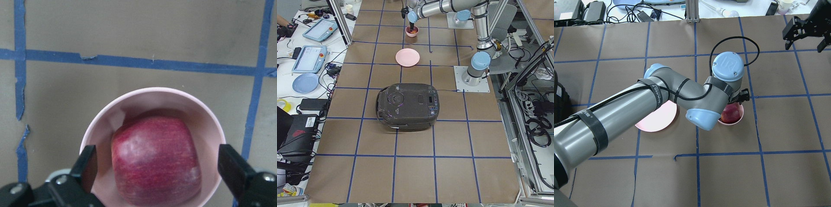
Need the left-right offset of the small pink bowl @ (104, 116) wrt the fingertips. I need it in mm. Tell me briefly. Roughly 44 millimeters to the left.
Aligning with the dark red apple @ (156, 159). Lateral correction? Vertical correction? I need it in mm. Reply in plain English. 1 millimeter to the left and 3 millimeters down in the end effector's frame.
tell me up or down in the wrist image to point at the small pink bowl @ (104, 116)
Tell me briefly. Needs to go up.
